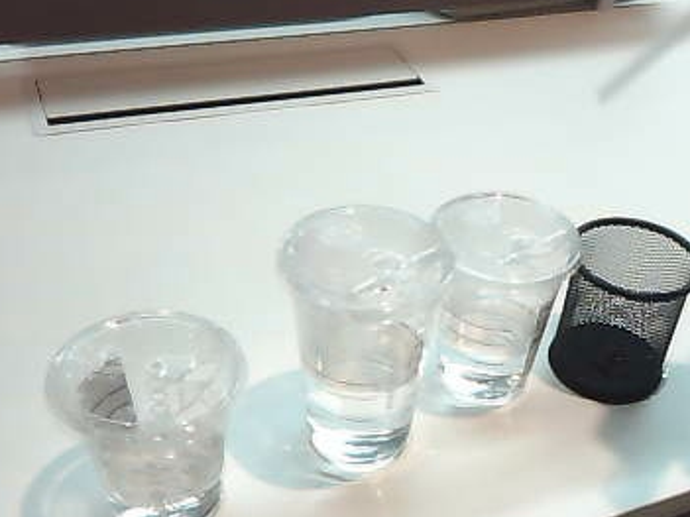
What's the grasp width for the small coffee cup? Answer in cm. Tell me briefly.
About 8.4 centimeters across.

What does the small coffee cup measure lengthwise? Answer in cm. Tell me briefly.
close to 12.0 centimeters

For the small coffee cup and the straw, whose distance to the camera is larger? Answer in a sentence.
The straw is the farther one.

